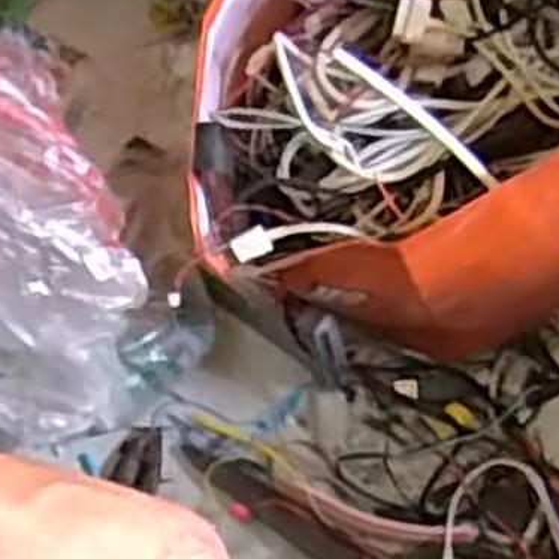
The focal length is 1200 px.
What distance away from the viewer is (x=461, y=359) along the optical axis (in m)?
0.773

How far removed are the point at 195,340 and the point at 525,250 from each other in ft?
0.693

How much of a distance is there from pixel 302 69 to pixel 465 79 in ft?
0.305

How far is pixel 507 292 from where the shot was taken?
68.4 centimetres

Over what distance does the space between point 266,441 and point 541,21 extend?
0.986 ft

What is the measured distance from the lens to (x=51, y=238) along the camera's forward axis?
21.98 inches

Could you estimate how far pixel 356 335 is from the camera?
0.785 meters

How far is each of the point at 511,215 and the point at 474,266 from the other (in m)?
0.043

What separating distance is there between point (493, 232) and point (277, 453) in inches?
8.79

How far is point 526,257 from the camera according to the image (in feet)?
2.111

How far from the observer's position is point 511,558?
717mm

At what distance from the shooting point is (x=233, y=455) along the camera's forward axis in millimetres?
746

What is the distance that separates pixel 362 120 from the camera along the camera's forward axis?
0.644 metres

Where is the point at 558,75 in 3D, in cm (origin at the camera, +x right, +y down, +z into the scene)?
(15.4, -11.3, 66.7)

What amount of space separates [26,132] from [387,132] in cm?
19.3

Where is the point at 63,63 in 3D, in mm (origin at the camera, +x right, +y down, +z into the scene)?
(-123, -123, 679)

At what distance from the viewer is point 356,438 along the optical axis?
2.497 feet

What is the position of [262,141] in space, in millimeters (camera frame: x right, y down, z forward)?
(-10, -81, 703)
